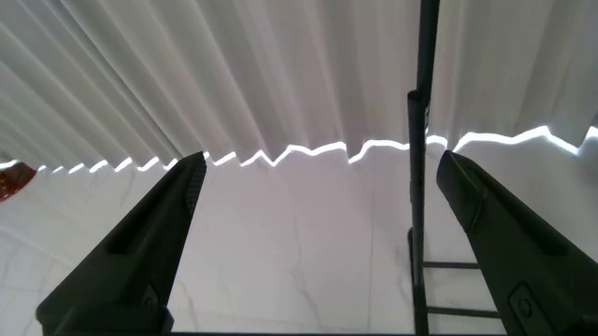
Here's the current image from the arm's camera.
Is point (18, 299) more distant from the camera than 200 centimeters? nope
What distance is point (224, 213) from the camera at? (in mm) approx. 1388 millimeters
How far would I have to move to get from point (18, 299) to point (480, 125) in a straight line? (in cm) approx. 215.4 centimeters
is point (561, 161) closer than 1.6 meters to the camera yep
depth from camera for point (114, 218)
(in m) approx. 1.553 meters
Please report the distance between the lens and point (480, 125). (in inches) approx. 48.4 inches
